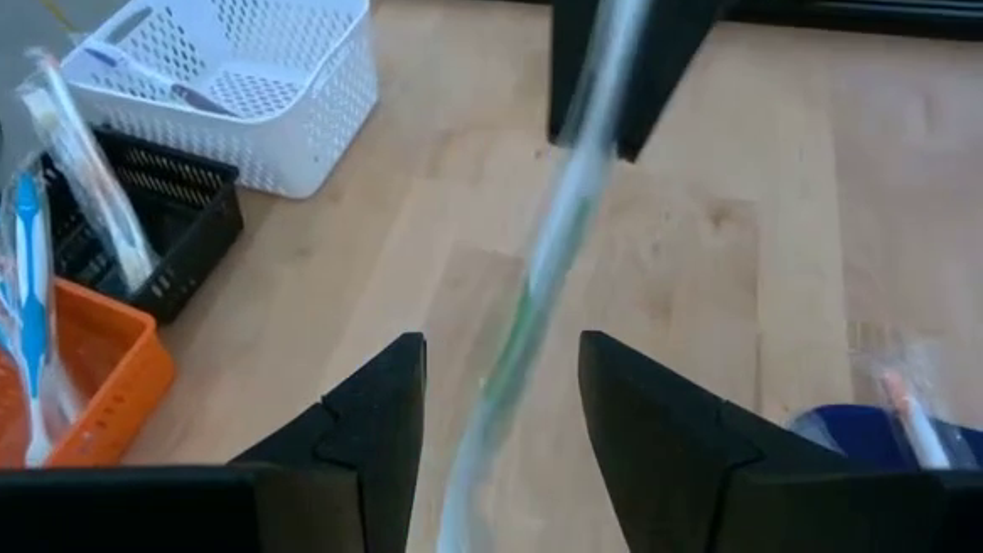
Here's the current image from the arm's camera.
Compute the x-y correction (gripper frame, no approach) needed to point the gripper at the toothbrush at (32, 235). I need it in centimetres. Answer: left: 24.9; down: 4.0
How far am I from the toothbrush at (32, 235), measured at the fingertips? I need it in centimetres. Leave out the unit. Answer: 32.0
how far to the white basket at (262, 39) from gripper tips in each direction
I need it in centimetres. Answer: left: 17.2; up: 7.0; forward: 40.7
